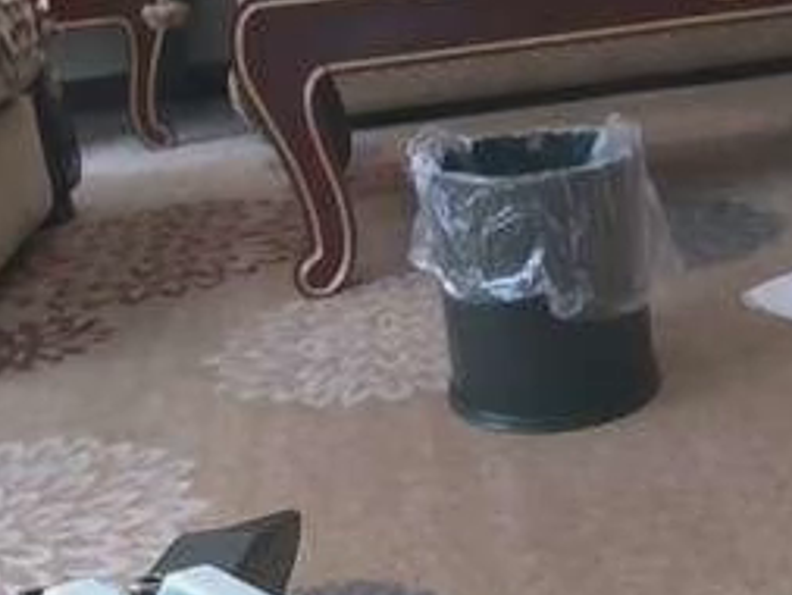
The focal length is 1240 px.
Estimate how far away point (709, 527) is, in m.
1.029
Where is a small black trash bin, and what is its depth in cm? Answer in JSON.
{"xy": [536, 227], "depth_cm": 117.5}
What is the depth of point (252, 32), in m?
1.558
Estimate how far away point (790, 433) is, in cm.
117.7
